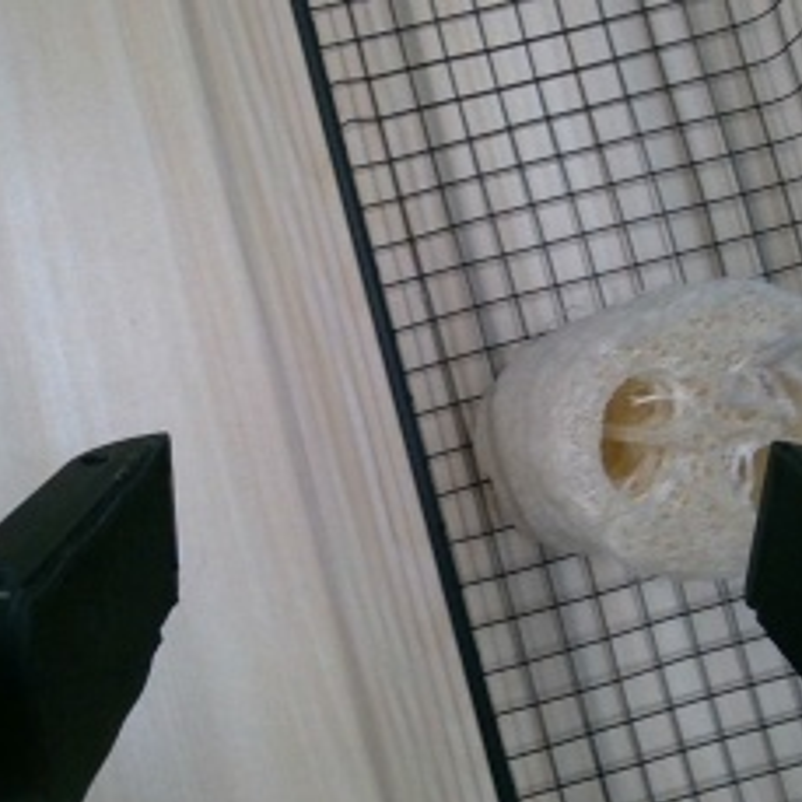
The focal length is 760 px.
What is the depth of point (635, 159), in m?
0.236
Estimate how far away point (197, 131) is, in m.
0.236
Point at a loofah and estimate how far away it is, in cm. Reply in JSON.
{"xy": [670, 429], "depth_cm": 15.2}
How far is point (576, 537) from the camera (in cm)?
16.7
